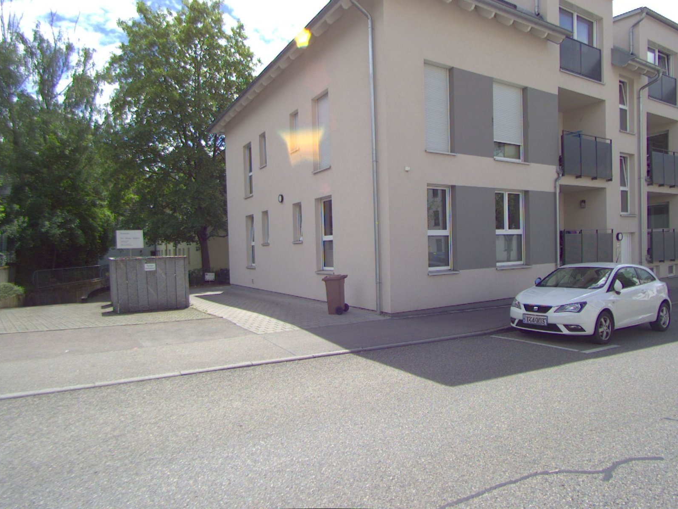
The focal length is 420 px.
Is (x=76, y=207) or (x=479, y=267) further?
(x=76, y=207)

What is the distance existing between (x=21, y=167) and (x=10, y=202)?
3680mm

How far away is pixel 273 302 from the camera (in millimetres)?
11812

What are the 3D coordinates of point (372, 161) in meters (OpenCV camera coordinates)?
(0.80, -2.12, 9.99)

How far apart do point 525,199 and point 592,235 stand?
11.0 ft

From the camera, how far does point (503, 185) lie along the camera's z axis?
12207 millimetres

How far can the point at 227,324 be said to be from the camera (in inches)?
326

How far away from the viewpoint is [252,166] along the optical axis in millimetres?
16864

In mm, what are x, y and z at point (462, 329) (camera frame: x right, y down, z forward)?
(2468, 1455, 8440)

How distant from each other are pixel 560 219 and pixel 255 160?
11961mm

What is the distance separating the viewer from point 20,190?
2430 cm

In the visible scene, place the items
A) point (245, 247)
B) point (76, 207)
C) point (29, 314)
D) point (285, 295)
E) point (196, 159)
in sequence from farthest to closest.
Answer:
point (76, 207)
point (196, 159)
point (245, 247)
point (285, 295)
point (29, 314)

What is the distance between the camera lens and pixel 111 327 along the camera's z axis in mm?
8011

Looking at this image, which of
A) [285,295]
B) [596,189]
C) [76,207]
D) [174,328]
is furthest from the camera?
[76,207]

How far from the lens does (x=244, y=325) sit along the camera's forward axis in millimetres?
8282

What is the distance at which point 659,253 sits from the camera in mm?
16658

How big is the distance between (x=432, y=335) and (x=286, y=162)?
27.6 feet

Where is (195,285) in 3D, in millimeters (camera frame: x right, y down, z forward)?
(-6881, 1412, 19766)

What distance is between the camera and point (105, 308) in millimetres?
11505

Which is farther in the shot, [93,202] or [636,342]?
[93,202]

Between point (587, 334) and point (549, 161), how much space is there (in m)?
7.08

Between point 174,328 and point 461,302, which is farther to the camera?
point 461,302

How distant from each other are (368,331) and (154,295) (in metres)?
7.40
